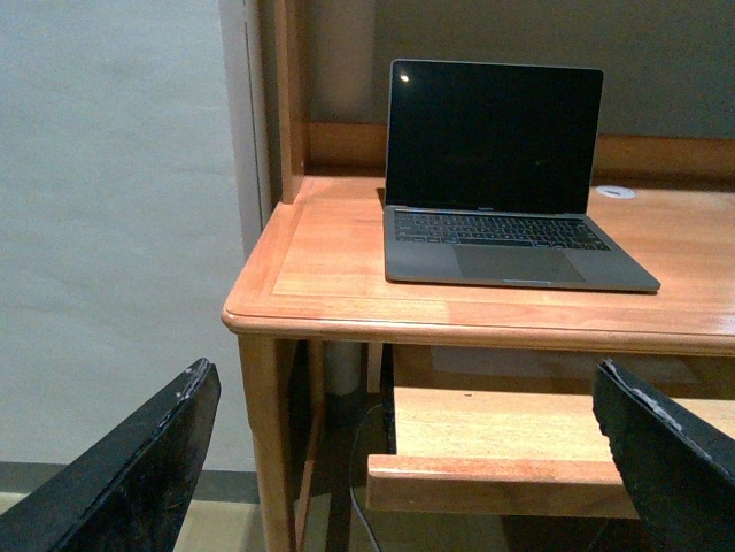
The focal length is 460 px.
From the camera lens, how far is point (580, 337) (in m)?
0.40

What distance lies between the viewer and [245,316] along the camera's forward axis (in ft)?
1.35

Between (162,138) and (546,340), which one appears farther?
(162,138)

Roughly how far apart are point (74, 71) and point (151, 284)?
0.31 meters

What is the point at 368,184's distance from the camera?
0.72 metres

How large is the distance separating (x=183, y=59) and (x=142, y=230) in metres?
0.26

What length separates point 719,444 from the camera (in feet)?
0.24

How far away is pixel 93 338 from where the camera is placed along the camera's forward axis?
78.4cm

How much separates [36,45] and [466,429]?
670 mm

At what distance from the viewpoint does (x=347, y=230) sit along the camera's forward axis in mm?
578

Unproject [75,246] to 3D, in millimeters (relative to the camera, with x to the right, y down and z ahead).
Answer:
(-447, -55, 696)

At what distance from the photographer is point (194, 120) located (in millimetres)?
610

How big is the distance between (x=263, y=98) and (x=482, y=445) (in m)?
0.57

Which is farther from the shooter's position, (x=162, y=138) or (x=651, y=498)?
(x=162, y=138)

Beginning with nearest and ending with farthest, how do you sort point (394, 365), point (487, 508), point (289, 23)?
point (487, 508) → point (394, 365) → point (289, 23)

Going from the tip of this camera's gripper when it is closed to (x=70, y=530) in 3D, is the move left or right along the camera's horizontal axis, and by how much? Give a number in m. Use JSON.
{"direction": "left", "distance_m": 0.047}

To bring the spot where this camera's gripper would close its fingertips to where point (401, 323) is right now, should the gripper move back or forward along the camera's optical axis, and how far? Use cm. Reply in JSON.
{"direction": "forward", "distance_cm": 29.9}

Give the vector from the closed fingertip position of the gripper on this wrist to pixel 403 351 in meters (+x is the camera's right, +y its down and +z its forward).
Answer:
(0.030, 0.051, 0.381)

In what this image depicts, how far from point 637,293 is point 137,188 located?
652 millimetres

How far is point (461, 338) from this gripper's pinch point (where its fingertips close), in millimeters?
303

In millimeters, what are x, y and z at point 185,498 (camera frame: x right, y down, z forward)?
(-34, 41, 86)

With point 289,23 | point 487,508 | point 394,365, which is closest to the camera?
point 487,508

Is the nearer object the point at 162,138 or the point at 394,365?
the point at 394,365

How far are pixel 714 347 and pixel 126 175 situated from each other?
0.72 meters

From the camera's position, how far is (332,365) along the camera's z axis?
100.3 cm

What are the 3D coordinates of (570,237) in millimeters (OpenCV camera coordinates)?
(253, -56, 569)

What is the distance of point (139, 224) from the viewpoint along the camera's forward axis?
0.68 meters
